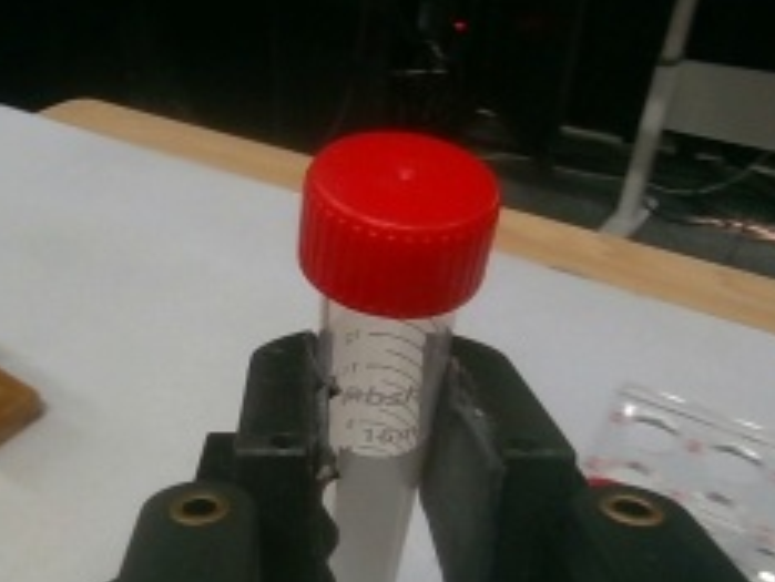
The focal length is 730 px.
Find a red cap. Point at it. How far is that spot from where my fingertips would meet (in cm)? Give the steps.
Where the fingertips would meet: pixel (358, 400), depth ≈ 11.2 cm
Red cap: pixel (397, 187), depth ≈ 6.4 cm
Forward = object depth − fingertip depth = 6.4 − 11.2 = -4.8 cm
Right of the fingertips ≈ 0.0 cm
Down from the fingertips ≈ -2.2 cm
Distance = √(forward² + right² + down²) = √((-4.8)² + 0.0² + (-2.2)²) = 5.3 cm
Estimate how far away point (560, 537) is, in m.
0.07
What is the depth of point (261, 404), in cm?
8.2
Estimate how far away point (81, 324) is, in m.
0.41
